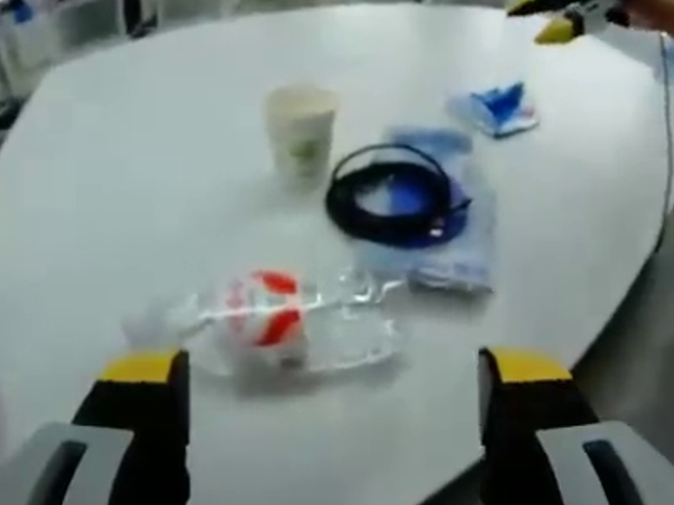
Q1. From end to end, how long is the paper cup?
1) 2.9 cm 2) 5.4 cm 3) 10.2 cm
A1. 3

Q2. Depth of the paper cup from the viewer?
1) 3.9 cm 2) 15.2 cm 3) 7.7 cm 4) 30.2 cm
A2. 4

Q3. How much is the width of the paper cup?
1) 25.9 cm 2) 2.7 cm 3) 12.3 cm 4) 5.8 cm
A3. 4

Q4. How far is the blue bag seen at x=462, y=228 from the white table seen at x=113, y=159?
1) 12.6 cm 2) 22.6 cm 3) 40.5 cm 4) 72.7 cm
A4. 3

